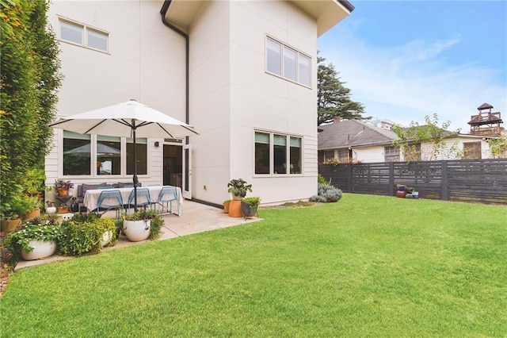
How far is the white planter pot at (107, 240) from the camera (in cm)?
397.6
